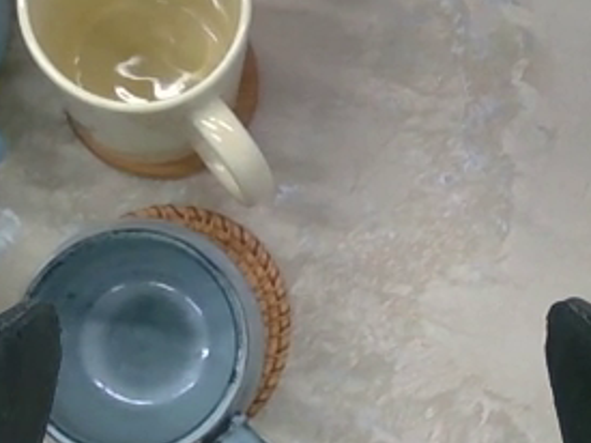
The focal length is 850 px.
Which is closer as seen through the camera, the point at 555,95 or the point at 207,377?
the point at 207,377

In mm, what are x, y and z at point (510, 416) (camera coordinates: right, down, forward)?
(101, 91, 395)

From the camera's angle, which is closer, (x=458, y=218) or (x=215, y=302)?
(x=215, y=302)

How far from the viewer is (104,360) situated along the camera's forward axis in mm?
363

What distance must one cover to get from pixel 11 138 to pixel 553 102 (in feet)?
0.854

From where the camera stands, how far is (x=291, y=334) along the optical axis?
0.388m

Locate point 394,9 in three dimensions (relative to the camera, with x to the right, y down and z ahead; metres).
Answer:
(0.049, -0.104, 0.415)

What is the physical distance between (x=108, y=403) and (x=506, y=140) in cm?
22.3

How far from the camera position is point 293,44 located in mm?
407

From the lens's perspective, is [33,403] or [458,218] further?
[458,218]

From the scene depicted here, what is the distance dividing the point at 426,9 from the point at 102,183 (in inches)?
7.04

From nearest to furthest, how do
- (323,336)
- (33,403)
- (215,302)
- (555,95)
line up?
1. (33,403)
2. (215,302)
3. (323,336)
4. (555,95)

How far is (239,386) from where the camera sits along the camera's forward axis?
292 millimetres

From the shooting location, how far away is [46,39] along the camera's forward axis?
311 millimetres

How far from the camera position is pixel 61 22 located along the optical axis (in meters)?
0.331

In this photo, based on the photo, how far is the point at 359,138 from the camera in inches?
15.93

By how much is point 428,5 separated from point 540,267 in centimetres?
14.0

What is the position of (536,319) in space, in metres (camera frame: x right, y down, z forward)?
(0.115, 0.047, 0.402)

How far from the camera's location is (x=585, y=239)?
16.14 inches

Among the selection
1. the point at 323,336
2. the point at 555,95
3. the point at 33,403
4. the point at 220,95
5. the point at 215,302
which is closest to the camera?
the point at 33,403

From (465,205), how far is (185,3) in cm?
16.1

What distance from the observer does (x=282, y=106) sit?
1.321 feet

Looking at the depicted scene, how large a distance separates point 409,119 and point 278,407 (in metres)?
0.150
